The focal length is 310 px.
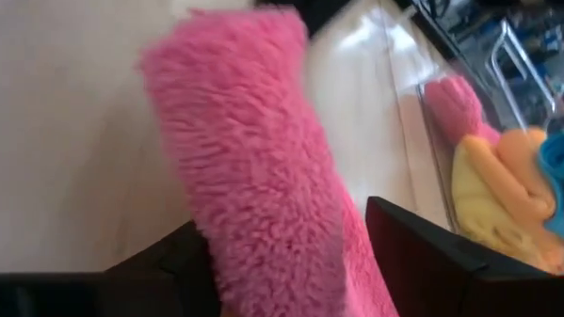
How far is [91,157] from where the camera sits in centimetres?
10.4

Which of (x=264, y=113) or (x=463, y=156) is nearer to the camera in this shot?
(x=264, y=113)

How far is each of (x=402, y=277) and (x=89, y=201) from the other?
9.8cm

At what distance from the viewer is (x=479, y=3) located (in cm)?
14.7

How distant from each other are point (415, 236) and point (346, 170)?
130 mm

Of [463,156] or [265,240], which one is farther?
[463,156]

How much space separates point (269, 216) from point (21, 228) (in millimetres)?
72

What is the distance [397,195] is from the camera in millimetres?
241

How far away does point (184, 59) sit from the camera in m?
0.063

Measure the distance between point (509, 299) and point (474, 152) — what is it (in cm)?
28.4

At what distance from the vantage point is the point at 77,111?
106 mm

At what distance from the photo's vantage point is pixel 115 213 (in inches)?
4.01

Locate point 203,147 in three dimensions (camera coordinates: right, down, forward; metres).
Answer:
(-0.017, -0.002, 0.066)

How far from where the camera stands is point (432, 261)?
0.232ft

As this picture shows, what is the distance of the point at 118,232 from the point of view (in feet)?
0.329

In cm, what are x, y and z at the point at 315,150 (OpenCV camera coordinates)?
(0.8, -0.2, 7.6)

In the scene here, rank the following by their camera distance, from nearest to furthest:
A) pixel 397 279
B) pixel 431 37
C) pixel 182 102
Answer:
pixel 182 102, pixel 397 279, pixel 431 37

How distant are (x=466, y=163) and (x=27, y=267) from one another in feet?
1.090

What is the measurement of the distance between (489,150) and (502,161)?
0.015 meters

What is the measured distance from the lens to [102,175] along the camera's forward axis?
104 millimetres

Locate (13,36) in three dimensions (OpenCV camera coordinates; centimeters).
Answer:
(-9.1, -4.1, 10.1)

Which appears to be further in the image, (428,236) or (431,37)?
(431,37)

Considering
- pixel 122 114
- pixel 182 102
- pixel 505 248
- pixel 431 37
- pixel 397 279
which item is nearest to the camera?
pixel 182 102
